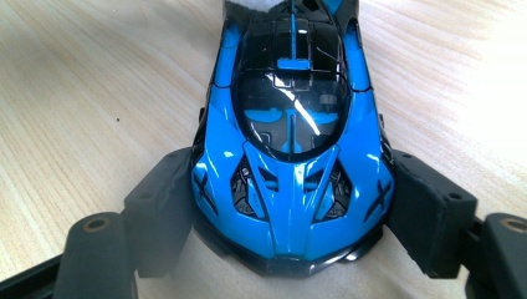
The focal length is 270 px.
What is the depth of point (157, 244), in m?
0.06
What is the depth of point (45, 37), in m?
0.15
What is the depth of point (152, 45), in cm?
15.2
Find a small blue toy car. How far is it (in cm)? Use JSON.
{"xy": [291, 165], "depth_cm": 8.8}
